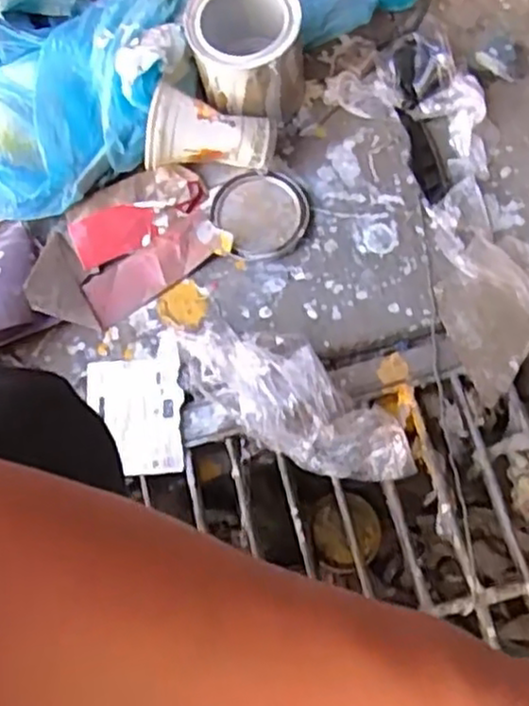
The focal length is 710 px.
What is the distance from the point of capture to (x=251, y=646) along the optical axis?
278 mm

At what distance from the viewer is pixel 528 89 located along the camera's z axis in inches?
28.98

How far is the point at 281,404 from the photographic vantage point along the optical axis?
0.640 meters

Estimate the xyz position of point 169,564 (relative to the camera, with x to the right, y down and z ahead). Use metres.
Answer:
(-0.034, 0.073, 0.277)

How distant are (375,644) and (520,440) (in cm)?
39.1

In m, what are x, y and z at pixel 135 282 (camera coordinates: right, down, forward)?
(-0.128, -0.074, 0.706)

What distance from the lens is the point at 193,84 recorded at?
0.714 metres

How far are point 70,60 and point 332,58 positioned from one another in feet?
0.939

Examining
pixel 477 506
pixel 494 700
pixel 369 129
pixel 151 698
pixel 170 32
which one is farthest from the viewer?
pixel 477 506

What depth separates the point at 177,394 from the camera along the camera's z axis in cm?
67.4

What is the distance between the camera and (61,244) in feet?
2.338

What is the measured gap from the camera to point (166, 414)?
0.671 m

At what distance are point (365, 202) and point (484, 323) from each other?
16.6 centimetres

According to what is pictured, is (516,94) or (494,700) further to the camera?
(516,94)

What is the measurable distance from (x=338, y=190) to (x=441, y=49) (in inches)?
7.06

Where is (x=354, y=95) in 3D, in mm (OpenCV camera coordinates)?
(97, -277, 729)

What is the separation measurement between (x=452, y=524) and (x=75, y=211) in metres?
0.458

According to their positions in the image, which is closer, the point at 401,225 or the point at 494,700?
the point at 494,700

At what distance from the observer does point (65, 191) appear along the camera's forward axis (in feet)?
2.285

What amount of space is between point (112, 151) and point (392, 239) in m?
0.292

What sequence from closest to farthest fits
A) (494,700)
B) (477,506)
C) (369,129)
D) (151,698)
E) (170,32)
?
(151,698) < (494,700) < (170,32) < (369,129) < (477,506)

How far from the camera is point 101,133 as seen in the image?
2.331 feet

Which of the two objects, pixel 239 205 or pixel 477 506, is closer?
pixel 239 205
